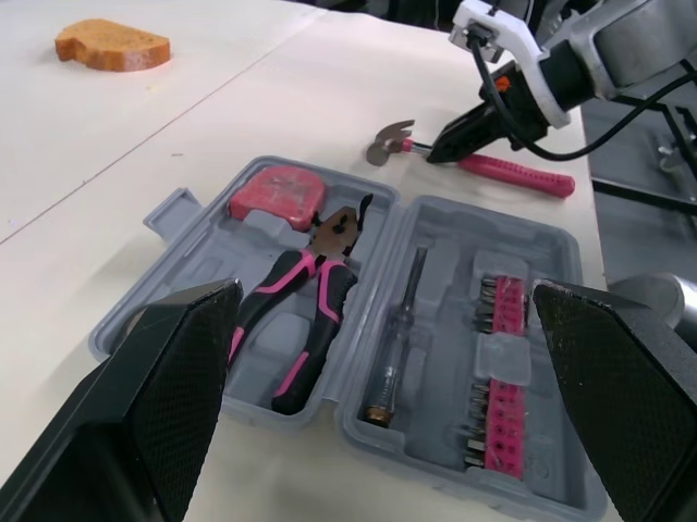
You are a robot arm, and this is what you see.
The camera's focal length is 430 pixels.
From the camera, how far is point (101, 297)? 24.5 centimetres.
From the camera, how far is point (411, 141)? 39.9 centimetres.
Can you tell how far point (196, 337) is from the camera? 7.4 centimetres.
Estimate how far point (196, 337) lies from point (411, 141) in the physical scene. 35.7 centimetres.
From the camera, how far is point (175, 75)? 47.8 centimetres.
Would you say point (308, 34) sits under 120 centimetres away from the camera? Yes.
